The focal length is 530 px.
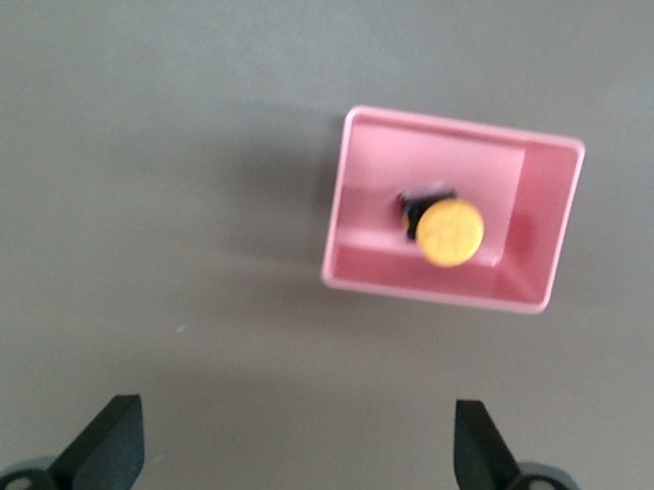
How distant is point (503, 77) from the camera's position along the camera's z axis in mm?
365

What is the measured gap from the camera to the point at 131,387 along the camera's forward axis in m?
0.421

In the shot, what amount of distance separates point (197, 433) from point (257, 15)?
0.320 meters

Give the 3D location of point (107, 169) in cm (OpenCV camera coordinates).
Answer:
(-15.5, -5.4, 37.6)

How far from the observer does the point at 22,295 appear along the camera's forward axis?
0.399 m

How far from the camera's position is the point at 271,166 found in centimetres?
37.8

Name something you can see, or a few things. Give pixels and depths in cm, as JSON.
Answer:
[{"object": "pink bin", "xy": [555, 217], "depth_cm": 33.2}]

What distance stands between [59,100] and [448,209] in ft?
0.893

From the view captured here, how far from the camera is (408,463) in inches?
17.48

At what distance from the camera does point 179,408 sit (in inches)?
16.79

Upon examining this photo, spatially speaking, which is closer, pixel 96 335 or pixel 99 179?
pixel 99 179

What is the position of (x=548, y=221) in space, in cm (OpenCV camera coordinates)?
(14.3, -1.5, 33.9)

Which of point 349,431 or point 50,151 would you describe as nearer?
point 50,151

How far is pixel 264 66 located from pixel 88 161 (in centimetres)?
14.1

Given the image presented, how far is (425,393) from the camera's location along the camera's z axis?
16.85 inches

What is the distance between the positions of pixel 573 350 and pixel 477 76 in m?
0.229

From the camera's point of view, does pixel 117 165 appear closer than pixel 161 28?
No

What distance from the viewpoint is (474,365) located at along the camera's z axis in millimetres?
423
